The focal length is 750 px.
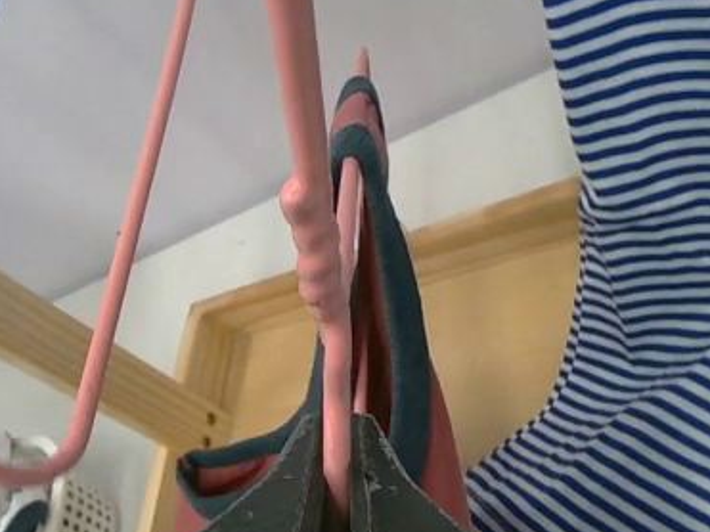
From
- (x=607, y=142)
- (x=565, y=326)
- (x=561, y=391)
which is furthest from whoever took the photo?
(x=565, y=326)

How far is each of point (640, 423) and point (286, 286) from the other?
323mm

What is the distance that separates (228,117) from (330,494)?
64.9 cm

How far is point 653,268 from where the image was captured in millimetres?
391

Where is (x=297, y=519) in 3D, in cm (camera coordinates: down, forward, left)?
(3.0, 8.8, 0.7)

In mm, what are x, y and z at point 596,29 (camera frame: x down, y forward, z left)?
(-100, 325, -103)

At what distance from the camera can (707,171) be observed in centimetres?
34.3

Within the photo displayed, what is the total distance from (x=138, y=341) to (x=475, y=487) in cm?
46.3

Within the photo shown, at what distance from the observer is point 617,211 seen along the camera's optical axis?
14.86 inches

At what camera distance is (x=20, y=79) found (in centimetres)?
68.9

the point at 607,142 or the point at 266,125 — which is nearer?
the point at 607,142

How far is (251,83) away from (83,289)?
37.3cm

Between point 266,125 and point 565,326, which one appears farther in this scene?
point 266,125

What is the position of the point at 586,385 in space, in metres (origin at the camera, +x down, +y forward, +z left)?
(0.073, 0.448, -0.140)

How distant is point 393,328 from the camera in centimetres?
20.2

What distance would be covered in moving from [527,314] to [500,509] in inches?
6.45

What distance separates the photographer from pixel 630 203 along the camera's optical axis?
1.222 ft

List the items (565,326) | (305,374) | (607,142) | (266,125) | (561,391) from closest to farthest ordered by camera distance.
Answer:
(607,142)
(561,391)
(565,326)
(305,374)
(266,125)

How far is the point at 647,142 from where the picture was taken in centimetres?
35.0

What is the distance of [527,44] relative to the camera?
0.647 meters

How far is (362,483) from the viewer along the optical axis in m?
0.102

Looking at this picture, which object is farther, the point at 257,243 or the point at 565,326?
the point at 257,243

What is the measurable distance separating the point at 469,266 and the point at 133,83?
35.3cm
